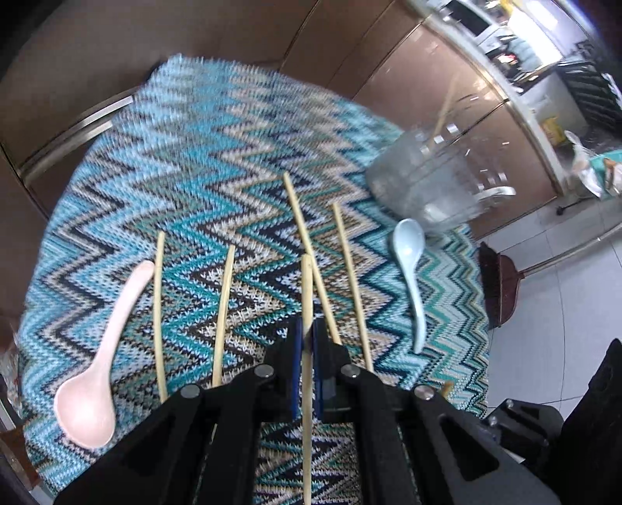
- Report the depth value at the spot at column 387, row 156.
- About 24.3 cm from the camera.
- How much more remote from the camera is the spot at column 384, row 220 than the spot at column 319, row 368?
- Looks like 19.5 cm.
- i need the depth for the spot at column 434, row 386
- Looks like 22.6 cm.
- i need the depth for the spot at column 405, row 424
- Its depth is about 6.0 cm.
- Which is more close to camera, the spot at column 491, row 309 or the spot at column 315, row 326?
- It looks like the spot at column 315, row 326 is nearer.
